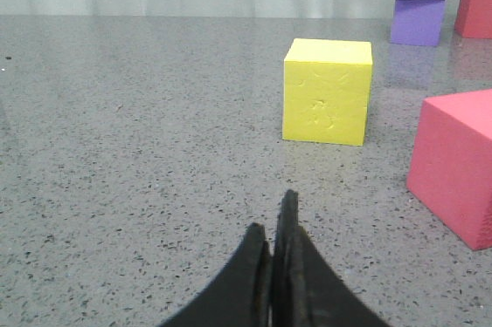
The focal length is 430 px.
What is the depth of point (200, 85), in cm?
42.7
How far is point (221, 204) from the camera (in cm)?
24.8
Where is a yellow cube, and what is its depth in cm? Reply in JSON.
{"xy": [328, 89], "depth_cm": 29.7}
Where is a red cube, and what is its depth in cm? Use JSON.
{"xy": [489, 165], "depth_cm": 19.8}
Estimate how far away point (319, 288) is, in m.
0.085
